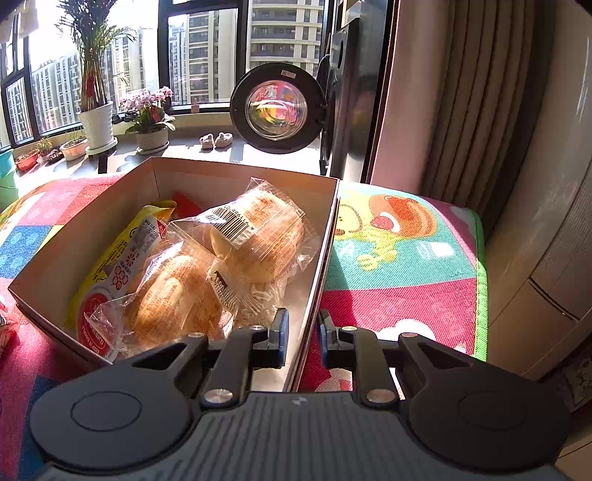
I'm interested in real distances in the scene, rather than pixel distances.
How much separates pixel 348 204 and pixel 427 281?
0.423 feet

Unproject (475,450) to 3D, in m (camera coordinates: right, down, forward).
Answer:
(0.033, 0.038, 0.034)

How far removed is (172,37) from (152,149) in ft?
3.324

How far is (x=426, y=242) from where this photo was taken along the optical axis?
0.888 ft

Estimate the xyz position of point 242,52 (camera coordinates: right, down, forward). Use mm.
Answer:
(-451, -1534, 1705)

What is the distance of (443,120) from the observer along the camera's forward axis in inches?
14.53

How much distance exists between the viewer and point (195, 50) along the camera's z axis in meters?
1.699

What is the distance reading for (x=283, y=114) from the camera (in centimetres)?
132.1

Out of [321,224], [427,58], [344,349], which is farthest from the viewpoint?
[427,58]

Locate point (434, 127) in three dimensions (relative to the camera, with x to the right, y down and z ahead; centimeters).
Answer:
(21.4, -19.8, 37.5)

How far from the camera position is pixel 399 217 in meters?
0.300

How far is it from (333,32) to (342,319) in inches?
78.98

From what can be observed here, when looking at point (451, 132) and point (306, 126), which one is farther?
point (306, 126)

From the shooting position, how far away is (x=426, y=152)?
1.326 ft

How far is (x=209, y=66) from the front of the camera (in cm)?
181.1

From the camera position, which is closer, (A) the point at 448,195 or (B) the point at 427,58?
(B) the point at 427,58

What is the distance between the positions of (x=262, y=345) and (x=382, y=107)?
490 millimetres

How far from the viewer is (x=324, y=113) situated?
49.34 inches

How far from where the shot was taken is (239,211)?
17.5 cm

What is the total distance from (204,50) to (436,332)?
2.440 m

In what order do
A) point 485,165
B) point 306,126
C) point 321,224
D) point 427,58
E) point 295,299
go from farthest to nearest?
point 306,126 → point 485,165 → point 427,58 → point 321,224 → point 295,299

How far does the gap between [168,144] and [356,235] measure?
83.38 inches

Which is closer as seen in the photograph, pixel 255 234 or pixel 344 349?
pixel 344 349
